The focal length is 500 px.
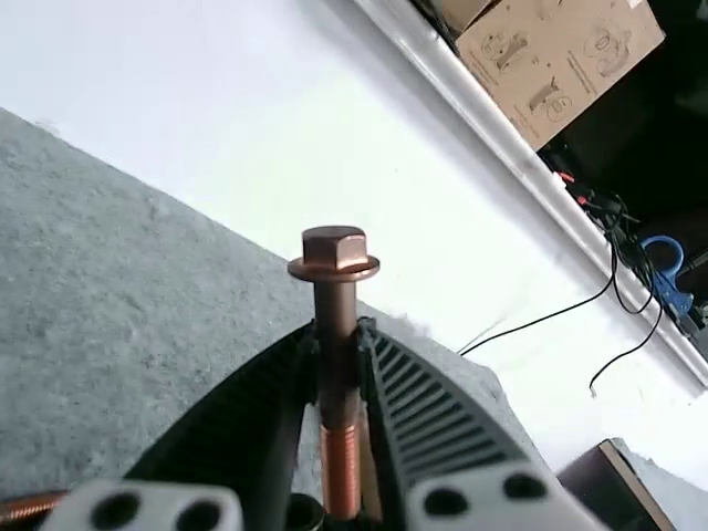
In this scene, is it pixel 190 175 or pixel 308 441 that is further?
pixel 190 175

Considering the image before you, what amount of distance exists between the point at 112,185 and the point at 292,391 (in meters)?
0.372

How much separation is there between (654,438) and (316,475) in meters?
1.019

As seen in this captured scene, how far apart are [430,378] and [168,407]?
223 mm

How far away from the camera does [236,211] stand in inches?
19.71

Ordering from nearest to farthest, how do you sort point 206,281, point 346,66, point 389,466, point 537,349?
point 389,466, point 206,281, point 346,66, point 537,349

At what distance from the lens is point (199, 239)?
1.464ft

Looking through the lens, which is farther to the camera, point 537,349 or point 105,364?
point 537,349

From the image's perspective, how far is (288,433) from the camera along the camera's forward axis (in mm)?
94

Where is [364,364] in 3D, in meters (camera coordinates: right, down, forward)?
(0.002, 0.021, 0.108)

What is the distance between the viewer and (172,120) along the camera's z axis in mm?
427

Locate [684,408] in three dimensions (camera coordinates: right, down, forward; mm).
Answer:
(675, 292, 1018)

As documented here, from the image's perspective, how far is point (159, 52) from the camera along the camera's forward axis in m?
0.393

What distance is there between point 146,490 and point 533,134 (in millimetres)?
502

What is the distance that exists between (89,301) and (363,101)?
0.298 meters

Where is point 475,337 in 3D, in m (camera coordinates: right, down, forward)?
(0.183, 0.108, 0.748)

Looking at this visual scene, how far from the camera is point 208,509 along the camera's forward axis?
71 millimetres

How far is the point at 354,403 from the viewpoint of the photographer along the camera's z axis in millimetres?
120

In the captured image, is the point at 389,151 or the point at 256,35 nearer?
the point at 256,35

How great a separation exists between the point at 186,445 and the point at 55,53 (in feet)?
1.288

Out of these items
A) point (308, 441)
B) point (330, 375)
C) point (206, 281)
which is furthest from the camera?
point (206, 281)

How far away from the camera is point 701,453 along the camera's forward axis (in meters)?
1.168

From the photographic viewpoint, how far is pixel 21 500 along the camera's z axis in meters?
0.189
